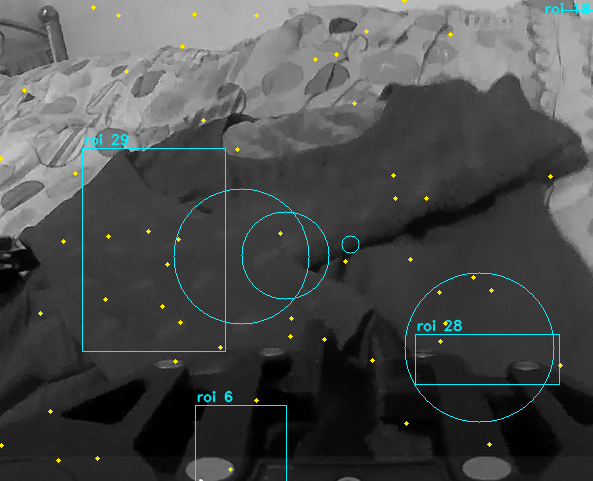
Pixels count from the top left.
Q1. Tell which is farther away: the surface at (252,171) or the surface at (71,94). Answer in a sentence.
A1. For the surface at (252,171) versus the surface at (71,94), the deeper object is the surface at (71,94).

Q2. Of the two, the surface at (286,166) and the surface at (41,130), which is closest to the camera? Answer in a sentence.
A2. Of the surface at (286,166) and the surface at (41,130), the camera is closer to the surface at (286,166).

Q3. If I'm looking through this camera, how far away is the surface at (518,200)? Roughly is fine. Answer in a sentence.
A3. The camera sees the surface at (518,200) at a depth of 249 mm.

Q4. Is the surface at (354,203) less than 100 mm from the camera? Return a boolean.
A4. False

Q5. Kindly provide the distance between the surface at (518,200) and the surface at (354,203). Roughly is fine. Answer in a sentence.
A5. The Euclidean distance from the surface at (518,200) to the surface at (354,203) measures 95 mm.

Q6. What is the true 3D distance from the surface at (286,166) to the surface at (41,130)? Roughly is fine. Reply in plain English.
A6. Straight-line distance, the surface at (286,166) to the surface at (41,130): 514 mm.

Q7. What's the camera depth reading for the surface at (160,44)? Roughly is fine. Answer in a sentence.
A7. In this image, the depth of the surface at (160,44) is roughly 1664 mm.

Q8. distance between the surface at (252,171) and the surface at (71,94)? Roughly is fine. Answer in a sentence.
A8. Taking depth into account, the surface at (252,171) and the surface at (71,94) are 602 mm apart.

